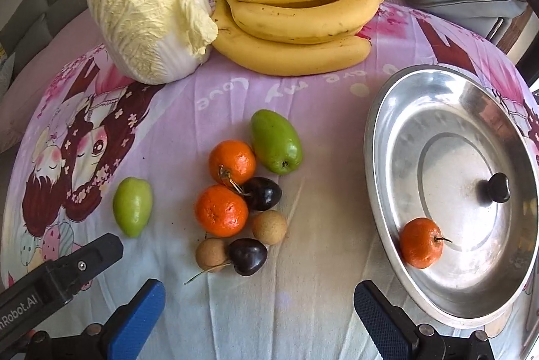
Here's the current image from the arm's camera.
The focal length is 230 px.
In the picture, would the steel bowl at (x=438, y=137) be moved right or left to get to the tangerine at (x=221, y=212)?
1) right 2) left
2) left
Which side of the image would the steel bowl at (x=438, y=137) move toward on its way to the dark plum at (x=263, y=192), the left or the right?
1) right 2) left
2) left
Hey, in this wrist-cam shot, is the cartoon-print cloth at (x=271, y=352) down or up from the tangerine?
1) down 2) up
1) down
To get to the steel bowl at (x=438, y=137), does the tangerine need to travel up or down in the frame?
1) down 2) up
2) up
